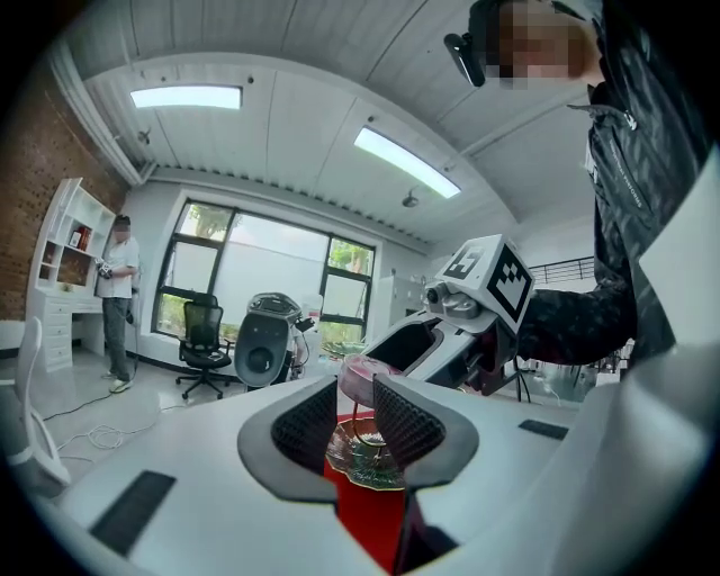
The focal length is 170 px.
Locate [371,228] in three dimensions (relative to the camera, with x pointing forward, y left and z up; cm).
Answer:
(299.1, -24.1, 111.6)

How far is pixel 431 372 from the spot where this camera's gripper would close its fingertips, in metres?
0.053

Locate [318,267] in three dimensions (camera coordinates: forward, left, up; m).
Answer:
(2.965, 0.706, 0.407)

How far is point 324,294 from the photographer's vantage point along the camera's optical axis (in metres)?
2.954

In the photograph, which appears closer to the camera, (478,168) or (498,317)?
(498,317)

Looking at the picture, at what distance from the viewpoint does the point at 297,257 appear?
2.814 m

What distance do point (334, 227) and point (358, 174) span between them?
1.065m

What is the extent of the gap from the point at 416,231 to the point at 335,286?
194.4cm

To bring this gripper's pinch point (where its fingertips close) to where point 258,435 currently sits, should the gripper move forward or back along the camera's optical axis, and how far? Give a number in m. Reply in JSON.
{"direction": "back", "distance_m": 0.064}

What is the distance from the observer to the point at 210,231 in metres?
2.179

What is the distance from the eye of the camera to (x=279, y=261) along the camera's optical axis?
2.669 metres

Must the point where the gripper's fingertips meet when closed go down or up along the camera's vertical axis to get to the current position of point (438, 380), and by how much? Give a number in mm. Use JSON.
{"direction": "down", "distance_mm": 21}

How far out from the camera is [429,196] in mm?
2210

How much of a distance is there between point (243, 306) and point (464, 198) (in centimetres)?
371.3

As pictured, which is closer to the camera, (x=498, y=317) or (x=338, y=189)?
(x=498, y=317)

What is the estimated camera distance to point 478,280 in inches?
4.93

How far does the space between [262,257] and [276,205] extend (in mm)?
866

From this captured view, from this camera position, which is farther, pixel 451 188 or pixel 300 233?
pixel 300 233

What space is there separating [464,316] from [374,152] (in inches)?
66.72

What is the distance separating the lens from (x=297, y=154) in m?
1.703

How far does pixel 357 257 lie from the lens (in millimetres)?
3299

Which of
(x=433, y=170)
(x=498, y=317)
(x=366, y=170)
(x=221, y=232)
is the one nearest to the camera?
(x=498, y=317)

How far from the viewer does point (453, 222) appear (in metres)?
2.687

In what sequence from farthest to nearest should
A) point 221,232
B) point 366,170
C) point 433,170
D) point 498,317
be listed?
1. point 221,232
2. point 366,170
3. point 433,170
4. point 498,317

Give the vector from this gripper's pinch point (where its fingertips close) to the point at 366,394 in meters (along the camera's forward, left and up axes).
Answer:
(0.023, 0.001, -0.037)

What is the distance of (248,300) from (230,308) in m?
0.311

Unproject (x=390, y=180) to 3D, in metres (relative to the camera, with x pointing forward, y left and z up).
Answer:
(2.036, -0.435, 1.476)
